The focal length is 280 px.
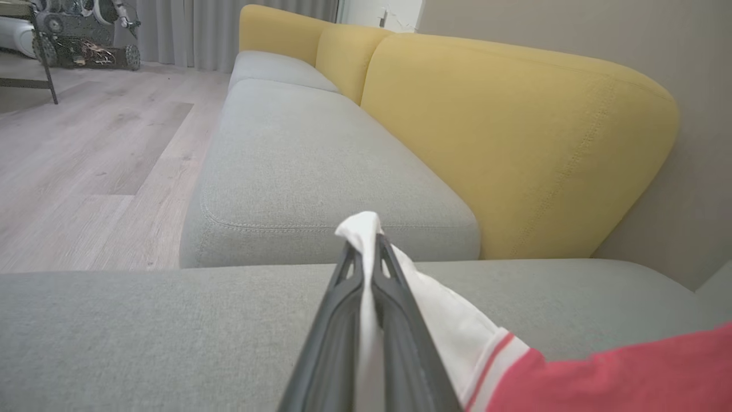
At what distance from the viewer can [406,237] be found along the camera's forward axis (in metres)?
0.507

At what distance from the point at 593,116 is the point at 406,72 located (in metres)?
0.681

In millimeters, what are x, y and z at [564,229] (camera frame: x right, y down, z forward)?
(412, 24, 574)

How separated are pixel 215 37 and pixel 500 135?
3347mm

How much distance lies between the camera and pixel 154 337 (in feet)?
0.682

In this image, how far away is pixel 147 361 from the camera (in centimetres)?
19.1

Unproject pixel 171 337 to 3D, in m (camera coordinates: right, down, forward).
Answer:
(-0.151, 0.092, 0.211)

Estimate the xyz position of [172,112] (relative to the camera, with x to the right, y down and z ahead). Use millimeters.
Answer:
(-1180, -644, 1662)

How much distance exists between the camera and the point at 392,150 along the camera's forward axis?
770mm

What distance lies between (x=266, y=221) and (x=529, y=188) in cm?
50.1

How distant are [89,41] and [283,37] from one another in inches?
59.43

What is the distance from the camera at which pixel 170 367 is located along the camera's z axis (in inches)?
7.54

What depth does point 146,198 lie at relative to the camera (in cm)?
92.9

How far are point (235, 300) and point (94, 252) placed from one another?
0.740 metres

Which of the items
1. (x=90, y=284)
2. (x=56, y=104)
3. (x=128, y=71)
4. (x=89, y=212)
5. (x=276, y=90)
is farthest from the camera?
(x=128, y=71)

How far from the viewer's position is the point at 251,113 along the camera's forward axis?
78.5 centimetres

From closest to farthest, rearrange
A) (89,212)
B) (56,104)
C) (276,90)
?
(89,212), (276,90), (56,104)

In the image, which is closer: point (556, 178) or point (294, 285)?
point (294, 285)

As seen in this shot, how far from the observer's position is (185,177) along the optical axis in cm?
109.3

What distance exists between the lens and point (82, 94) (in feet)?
5.225

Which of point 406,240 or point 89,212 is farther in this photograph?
point 89,212

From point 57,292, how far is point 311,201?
0.315 meters

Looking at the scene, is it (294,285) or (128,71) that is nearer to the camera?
(294,285)
